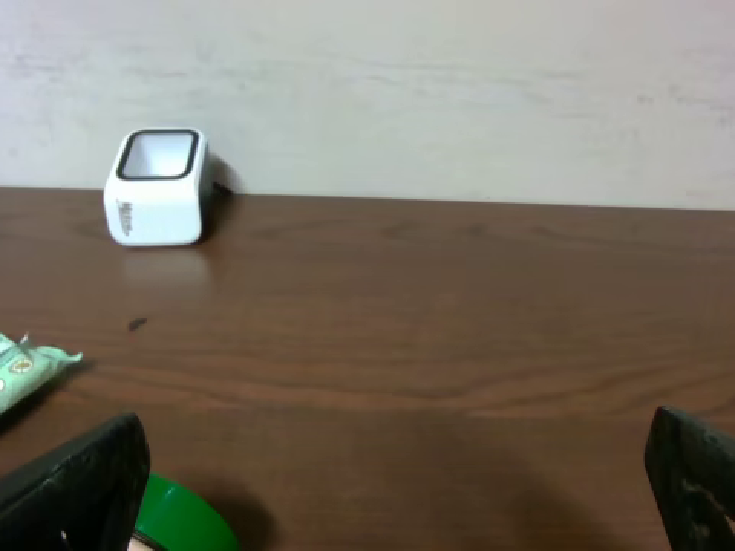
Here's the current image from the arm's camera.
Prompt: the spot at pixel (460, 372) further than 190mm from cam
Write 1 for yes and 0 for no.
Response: 1

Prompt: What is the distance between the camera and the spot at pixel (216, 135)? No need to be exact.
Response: approximately 58cm

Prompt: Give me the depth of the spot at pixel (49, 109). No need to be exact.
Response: approximately 58cm

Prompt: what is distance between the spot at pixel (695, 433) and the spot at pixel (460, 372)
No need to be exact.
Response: approximately 28cm

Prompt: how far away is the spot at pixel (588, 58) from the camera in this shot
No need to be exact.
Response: approximately 51cm

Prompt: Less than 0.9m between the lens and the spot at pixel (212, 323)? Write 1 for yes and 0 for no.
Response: 1

